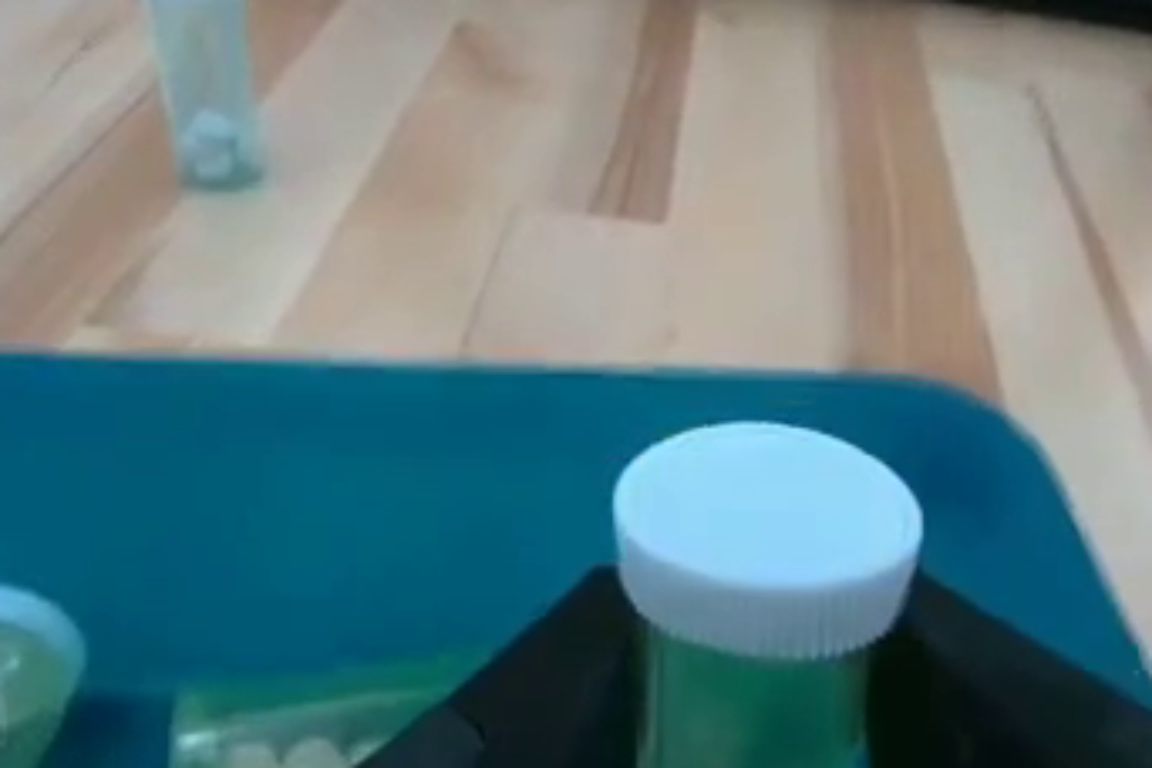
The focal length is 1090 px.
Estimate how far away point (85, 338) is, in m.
0.254
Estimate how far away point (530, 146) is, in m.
0.350
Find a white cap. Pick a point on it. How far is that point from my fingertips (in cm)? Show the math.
Where the fingertips would meet: at (763, 618), depth: about 11.0 cm
White cap: at (769, 520), depth: about 9.0 cm
Ahead = object depth - fingertip depth = 9.0 - 11.0 = -2.0 cm
Right of the fingertips: about -0.1 cm
Down from the fingertips: about -1.1 cm
Straight-line distance = sqrt(ahead^2 + right^2 + down^2) = sqrt((-2.0)^2 + (-0.1)^2 + (-1.1)^2) = 2.3 cm
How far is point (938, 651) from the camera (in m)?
0.083
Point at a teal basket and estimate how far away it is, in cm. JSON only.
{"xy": [274, 517], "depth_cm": 16.3}
